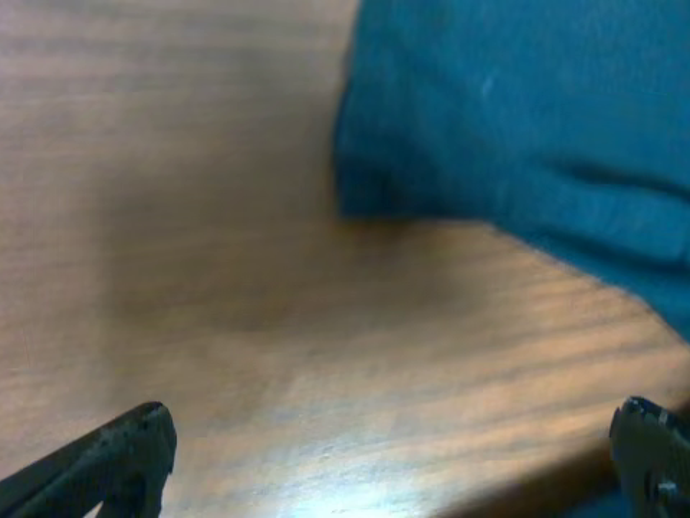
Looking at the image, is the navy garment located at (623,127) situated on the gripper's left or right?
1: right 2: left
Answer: 1: right
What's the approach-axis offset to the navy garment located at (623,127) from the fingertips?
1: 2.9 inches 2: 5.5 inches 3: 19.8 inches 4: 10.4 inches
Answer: 2: 5.5 inches
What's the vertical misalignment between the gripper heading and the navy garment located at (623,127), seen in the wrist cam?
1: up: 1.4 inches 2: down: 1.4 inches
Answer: 1: up: 1.4 inches
